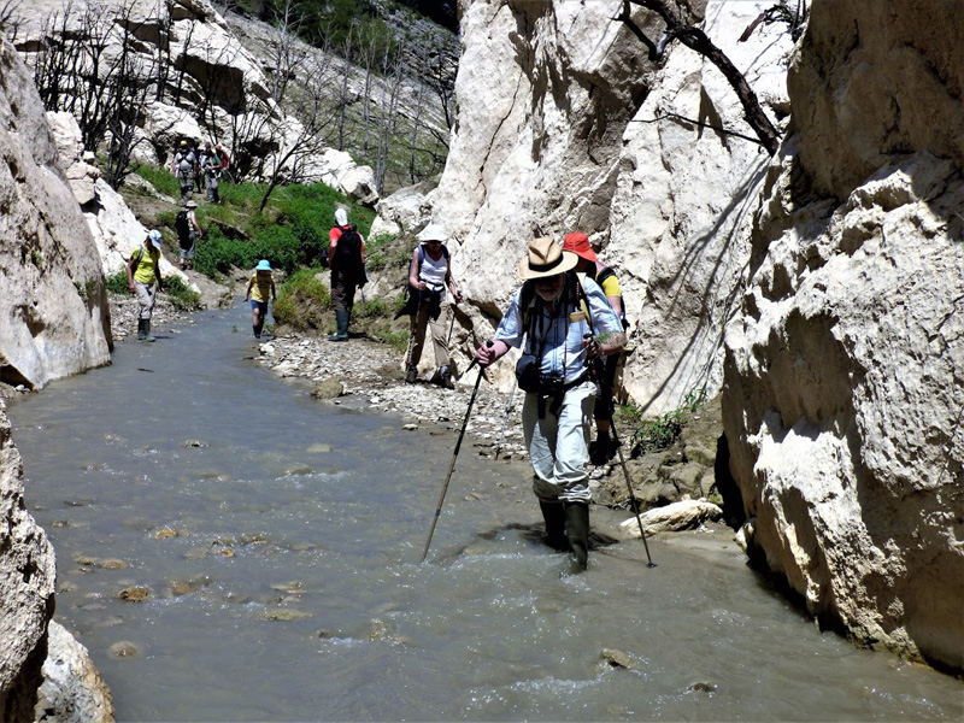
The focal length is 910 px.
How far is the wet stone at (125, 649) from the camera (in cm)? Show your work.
Edges: (109, 649), (138, 649)
Actual size ≈ 14.2 cm
Size in pixels = 138 - 109 = 29 px
Distance = focal length · actual size / size in pixels = 910 · 14.2 / 29 = 445.6 cm
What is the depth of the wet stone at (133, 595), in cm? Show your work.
Edges: (118, 594), (148, 594)
Actual size ≈ 17.0 cm
Size in pixels = 148 - 118 = 30 px
Distance = focal length · actual size / size in pixels = 910 · 17.0 / 30 = 515.7 cm
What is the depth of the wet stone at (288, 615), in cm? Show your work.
Edges: (265, 615), (310, 615)
Actual size ≈ 25.0 cm
Size in pixels = 310 - 265 = 45 px
Distance = focal length · actual size / size in pixels = 910 · 25.0 / 45 = 505.6 cm
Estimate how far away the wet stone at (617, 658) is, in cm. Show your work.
Edges: (599, 656), (631, 661)
Actual size ≈ 16.4 cm
Size in pixels = √((631 - 599)² + (661 - 656)²) = 32 px
Distance = focal length · actual size / size in pixels = 910 · 16.4 / 32 = 466.4 cm
